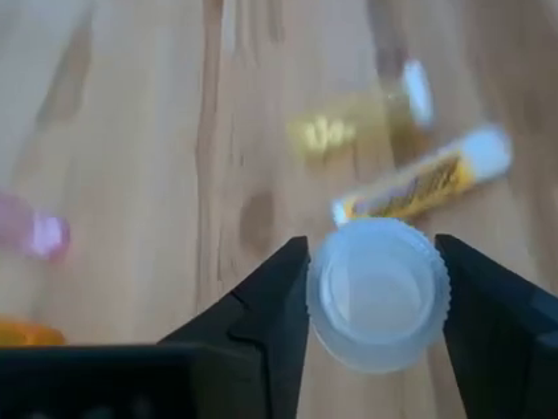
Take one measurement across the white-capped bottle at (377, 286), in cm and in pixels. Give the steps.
Physical span: about 3.2 cm
Edge pixels: (377, 218), (377, 373)
Span in the image = 373 - 218 = 155 px
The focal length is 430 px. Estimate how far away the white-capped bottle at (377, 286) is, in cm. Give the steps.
Depth = focal length * physical span / span in the image = 430 * 3.2 / 155 = 8.9 cm
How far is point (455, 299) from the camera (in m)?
0.087
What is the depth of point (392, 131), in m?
0.197
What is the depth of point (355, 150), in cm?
19.8
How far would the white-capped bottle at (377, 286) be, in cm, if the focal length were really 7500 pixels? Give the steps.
Depth = focal length * physical span / span in the image = 7500 * 3.2 / 155 = 154.8 cm
